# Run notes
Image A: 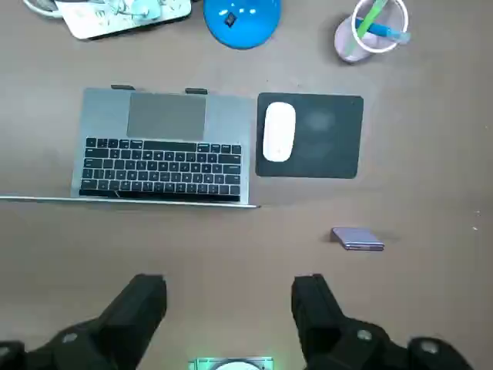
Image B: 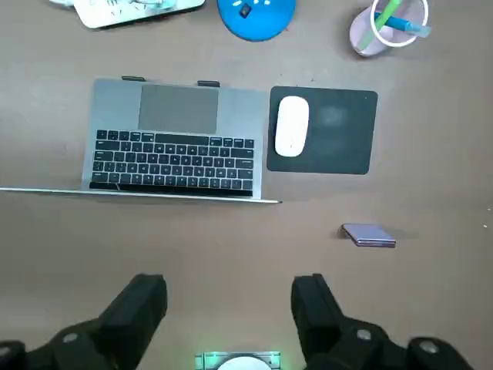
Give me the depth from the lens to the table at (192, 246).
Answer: 24.6 in
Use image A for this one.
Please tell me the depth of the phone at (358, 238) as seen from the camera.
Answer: 22.4 in
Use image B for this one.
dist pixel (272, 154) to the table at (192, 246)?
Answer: 9.9 in
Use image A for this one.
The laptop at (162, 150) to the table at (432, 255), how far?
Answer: 24.0 in
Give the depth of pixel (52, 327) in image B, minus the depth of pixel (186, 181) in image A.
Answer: 5.3 in
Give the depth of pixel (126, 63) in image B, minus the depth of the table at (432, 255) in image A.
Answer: -4.4 in
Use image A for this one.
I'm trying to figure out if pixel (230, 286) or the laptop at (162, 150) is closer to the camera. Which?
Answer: the laptop at (162, 150)
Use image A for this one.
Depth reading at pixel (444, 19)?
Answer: 21.7 in
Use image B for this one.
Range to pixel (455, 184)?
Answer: 24.2 in
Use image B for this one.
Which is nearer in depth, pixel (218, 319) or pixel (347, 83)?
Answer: pixel (347, 83)
